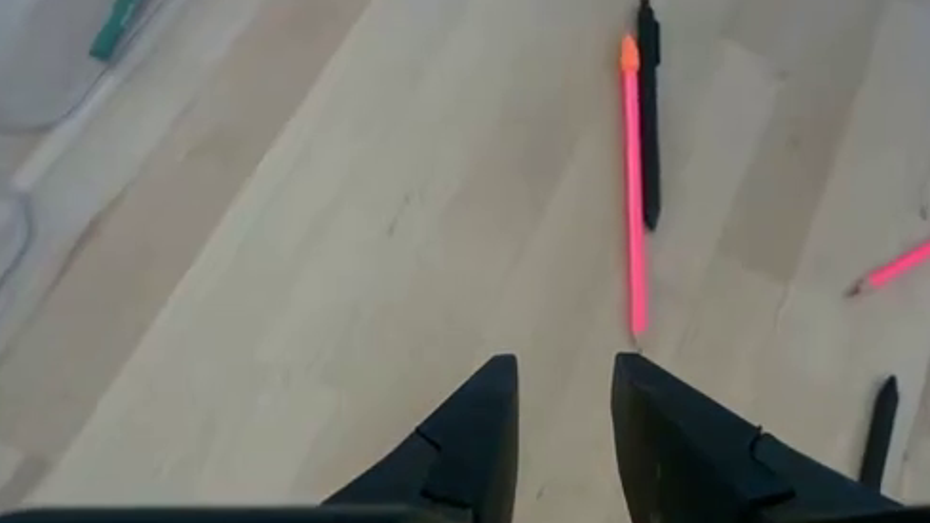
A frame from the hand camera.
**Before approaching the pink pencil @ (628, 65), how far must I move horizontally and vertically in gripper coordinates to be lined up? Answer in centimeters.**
Move the gripper 6.0 centimeters to the right and 5.3 centimeters up.

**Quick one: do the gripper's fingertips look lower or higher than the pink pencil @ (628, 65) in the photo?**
The gripper's fingertips are lower in the photo.

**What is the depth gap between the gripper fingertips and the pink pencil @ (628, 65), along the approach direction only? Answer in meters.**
0.283 meters along the approach axis.

